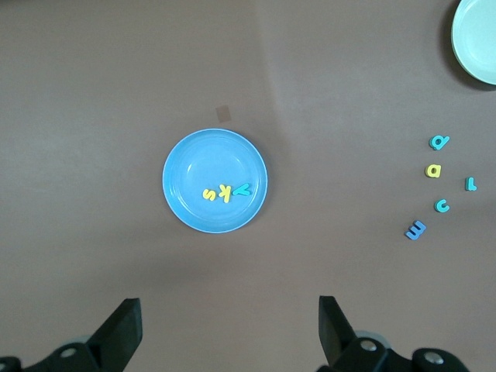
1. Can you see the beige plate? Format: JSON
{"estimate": false}
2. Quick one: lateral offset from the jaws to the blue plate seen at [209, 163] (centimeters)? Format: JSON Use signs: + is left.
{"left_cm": 7.0}
